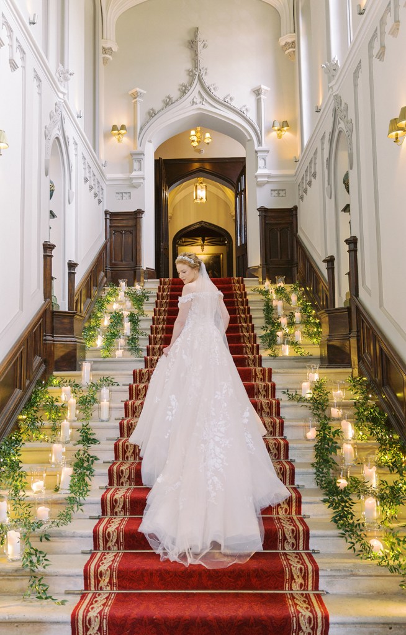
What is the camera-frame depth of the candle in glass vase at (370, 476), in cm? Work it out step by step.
Edges: (373, 466), (375, 488)
True size across the view ≈ 14.9 cm
Size in the image = √((375 − 373)² + (488 − 466)²) = 22 px
Focal length ≈ 550 px
Distance = focal length × true size ÷ size in the image = 550 × 14.9 ÷ 22 = 372.5 cm
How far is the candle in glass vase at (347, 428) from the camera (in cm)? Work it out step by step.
Edges: (344, 419), (350, 440)
True size across the view ≈ 16.9 cm
Size in the image = √((350 − 344)² + (440 − 419)²) = 22 px
Distance = focal length × true size ÷ size in the image = 550 × 16.9 ÷ 22 = 422.5 cm
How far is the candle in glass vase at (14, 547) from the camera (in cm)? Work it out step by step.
Edges: (14, 529), (14, 561)
True size across the view ≈ 18.8 cm
Size in the image = 561 − 529 = 32 px
Distance = focal length × true size ÷ size in the image = 550 × 18.8 ÷ 32 = 323.1 cm
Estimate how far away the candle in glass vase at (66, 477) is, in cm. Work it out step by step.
Edges: (67, 467), (63, 491)
True size across the view ≈ 17.7 cm
Size in the image = √((67 − 63)² + (491 − 467)²) = 24 px
Distance = focal length × true size ÷ size in the image = 550 × 17.7 ÷ 24 = 405.6 cm
